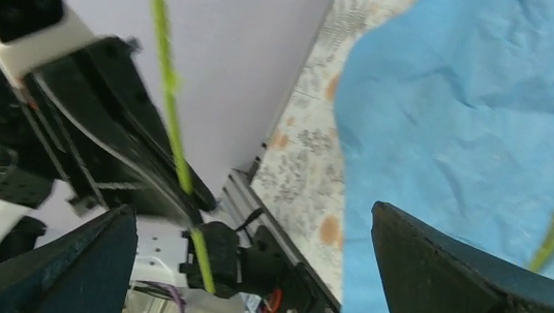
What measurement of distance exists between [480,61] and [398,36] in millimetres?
130

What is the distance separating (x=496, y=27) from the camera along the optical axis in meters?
0.43

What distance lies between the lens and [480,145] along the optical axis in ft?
1.39

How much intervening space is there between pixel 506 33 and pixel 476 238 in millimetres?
191

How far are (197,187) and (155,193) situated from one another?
1.05 inches

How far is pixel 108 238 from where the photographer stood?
0.12 meters

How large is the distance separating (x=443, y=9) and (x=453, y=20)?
0.02 m

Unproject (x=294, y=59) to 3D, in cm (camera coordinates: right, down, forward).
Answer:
(3.2, -18.6, 86.0)

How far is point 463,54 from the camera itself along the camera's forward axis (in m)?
0.46

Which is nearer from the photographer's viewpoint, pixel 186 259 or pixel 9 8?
pixel 9 8

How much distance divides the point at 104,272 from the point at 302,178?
0.57 meters

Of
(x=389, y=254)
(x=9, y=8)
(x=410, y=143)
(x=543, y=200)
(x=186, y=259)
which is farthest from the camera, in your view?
(x=186, y=259)

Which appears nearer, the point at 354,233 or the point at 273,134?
the point at 354,233

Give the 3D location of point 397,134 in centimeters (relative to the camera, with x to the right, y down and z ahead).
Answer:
(13.5, -2.4, 50.9)

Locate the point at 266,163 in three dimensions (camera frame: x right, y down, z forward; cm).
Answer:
(-2.0, 1.3, 79.5)

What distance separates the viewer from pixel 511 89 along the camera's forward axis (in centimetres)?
41.3

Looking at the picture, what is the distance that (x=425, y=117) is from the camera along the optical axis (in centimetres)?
47.9

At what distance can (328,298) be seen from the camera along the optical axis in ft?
1.81

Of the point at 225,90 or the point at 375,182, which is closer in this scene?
the point at 375,182

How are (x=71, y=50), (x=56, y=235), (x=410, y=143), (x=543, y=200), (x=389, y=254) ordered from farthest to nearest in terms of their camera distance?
(x=56, y=235)
(x=410, y=143)
(x=543, y=200)
(x=71, y=50)
(x=389, y=254)

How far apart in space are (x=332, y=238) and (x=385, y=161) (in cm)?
12.8

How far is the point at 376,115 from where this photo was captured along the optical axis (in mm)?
536

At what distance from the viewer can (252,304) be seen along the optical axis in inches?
27.19
